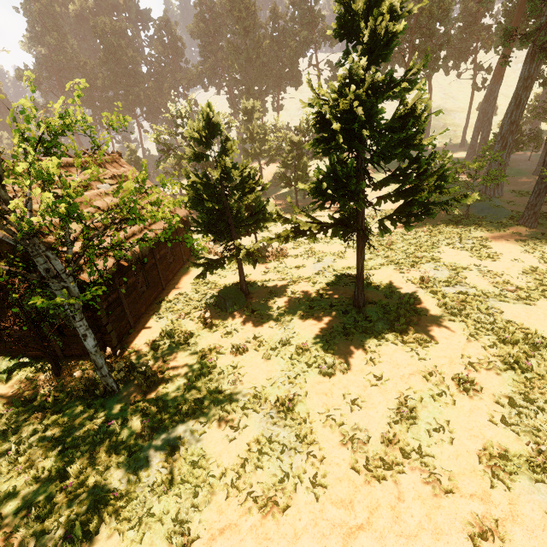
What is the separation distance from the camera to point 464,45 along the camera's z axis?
44000 millimetres

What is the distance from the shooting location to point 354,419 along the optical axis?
823 cm

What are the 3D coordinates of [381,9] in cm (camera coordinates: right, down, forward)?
(318, -776, 805)

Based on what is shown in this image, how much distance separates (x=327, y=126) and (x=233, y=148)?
5167 mm

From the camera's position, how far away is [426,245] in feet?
59.5

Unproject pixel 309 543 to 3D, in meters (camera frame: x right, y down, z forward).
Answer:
(0.79, 5.84, 5.92)

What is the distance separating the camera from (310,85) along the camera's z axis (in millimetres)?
9352

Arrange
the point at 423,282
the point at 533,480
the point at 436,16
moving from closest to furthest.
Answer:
the point at 533,480 < the point at 423,282 < the point at 436,16

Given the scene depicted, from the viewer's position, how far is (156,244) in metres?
16.5

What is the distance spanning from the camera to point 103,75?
2114 inches

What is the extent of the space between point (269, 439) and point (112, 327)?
27.5ft

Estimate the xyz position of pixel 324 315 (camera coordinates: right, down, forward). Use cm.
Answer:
(232, 193, 1248)

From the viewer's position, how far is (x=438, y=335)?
1056cm

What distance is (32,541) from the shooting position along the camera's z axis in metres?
6.37

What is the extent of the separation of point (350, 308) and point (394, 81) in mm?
8468

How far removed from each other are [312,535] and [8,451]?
8.98 m

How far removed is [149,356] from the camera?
1158cm

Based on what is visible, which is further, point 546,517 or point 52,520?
point 52,520

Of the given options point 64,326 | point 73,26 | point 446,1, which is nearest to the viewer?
point 64,326

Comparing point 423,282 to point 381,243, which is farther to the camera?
point 381,243

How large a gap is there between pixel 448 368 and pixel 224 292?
10116 mm

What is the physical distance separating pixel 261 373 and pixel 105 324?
6.73 metres

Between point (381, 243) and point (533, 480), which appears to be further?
point (381, 243)
